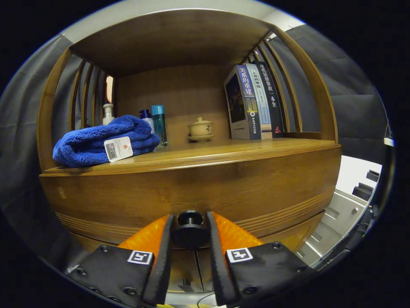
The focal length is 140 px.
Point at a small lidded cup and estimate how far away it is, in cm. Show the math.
Position in the image: (200, 128)
Edges: (188, 130), (211, 128)
Size in the image = √((211 - 188)² + (130 - 128)²) = 23 px
Real size ≈ 7.2 cm
Distance from the camera = focal length × real size / size in the image = 140 × 7.2 / 23 = 43.8 cm
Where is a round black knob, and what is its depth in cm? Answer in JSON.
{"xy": [190, 228], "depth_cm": 11.4}
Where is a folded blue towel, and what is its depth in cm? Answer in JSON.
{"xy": [105, 143], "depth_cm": 17.4}
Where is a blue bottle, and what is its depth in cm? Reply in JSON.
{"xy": [159, 124], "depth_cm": 40.9}
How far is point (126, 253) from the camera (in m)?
0.06
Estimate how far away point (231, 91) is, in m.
0.38
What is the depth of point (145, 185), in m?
0.15
